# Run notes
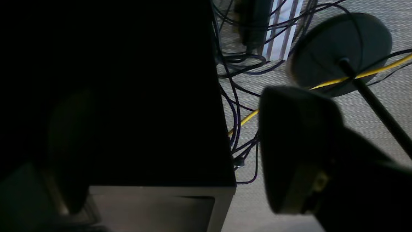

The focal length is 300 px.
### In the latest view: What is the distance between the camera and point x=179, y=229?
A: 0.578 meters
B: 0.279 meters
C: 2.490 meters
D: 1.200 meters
B

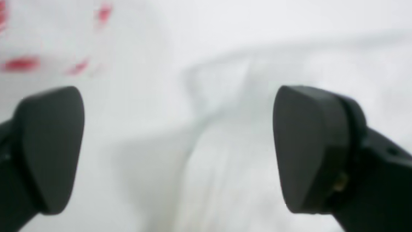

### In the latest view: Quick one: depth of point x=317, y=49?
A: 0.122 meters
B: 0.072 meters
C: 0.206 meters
C

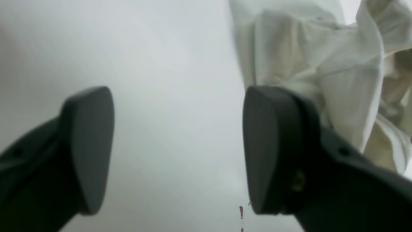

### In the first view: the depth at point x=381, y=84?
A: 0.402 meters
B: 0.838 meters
B

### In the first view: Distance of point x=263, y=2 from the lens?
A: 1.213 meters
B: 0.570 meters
B

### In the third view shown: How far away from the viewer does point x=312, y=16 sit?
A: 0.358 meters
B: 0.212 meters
A

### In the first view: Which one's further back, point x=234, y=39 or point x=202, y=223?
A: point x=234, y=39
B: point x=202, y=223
A

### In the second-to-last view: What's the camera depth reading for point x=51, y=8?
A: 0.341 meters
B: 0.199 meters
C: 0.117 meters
B

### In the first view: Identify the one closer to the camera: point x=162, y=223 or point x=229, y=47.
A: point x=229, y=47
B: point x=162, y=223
B

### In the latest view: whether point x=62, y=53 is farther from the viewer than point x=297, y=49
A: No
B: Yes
A

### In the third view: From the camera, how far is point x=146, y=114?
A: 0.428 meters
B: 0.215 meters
B

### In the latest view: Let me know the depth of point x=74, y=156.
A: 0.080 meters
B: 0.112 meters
A

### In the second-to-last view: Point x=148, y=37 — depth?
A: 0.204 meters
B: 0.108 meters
A

